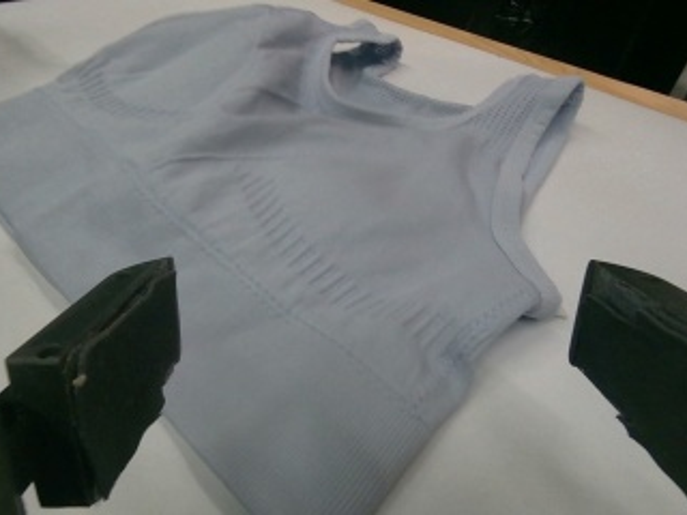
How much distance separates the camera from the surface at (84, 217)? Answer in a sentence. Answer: The z-distance from the camera to the surface at (84, 217) is 8.4 inches.
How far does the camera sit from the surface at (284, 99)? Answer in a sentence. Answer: The z-distance from the camera to the surface at (284, 99) is 10.5 inches.
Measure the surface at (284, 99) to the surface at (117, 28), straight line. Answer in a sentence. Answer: The segment joining the surface at (284, 99) and the surface at (117, 28) has a length of 10.5 inches.
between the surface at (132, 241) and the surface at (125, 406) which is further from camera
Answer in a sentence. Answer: Comparing the surface at (132, 241) with the surface at (125, 406), the object at greater depth is the surface at (132, 241).
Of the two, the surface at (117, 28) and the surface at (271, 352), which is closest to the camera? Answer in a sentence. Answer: Comparing the surface at (117, 28) and the surface at (271, 352), the smaller distance from the camera belongs to the surface at (271, 352).
